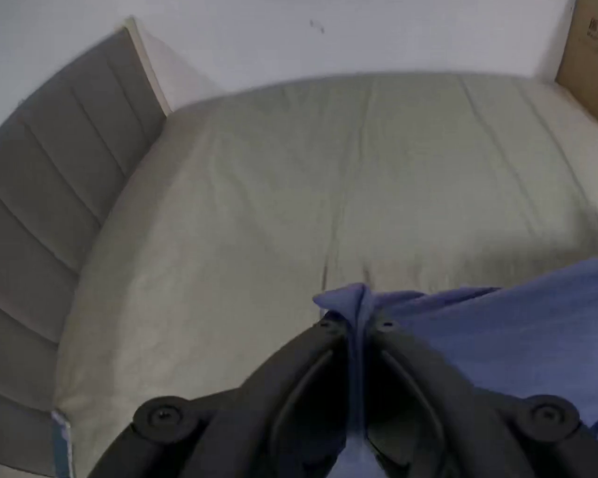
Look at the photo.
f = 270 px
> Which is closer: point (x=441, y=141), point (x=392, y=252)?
Point (x=392, y=252).
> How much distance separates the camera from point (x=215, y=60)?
71.2 cm.
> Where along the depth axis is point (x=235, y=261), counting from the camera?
41.7 cm.
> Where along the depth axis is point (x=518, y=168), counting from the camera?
38.1 cm.
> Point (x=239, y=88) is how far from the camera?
79.6 cm.
